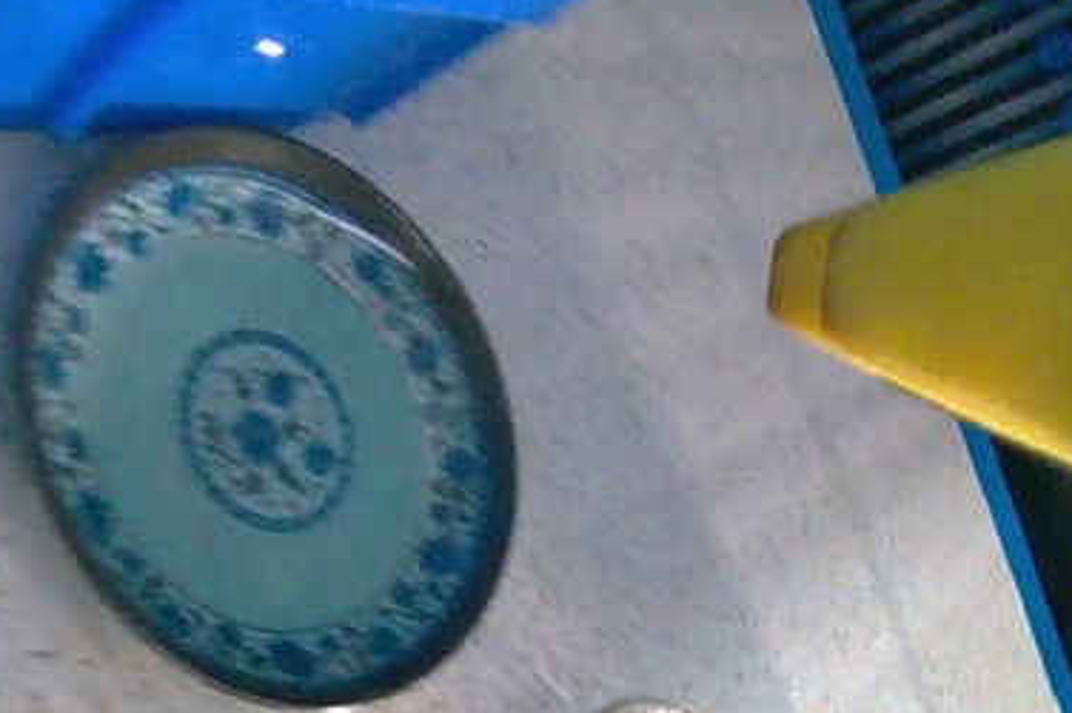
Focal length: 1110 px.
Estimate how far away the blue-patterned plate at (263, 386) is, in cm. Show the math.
Real span ≈ 14.7 cm
Edges: (197, 131), (340, 704)
Apparent span = √((340 − 197)² + (704 − 131)²) = 591 px
Distance from the camera = focal length × real span ÷ apparent span = 1110 × 14.7 ÷ 591 = 27.6 cm
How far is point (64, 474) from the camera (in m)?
0.240
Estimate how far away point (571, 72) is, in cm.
43.0
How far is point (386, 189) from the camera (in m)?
0.345
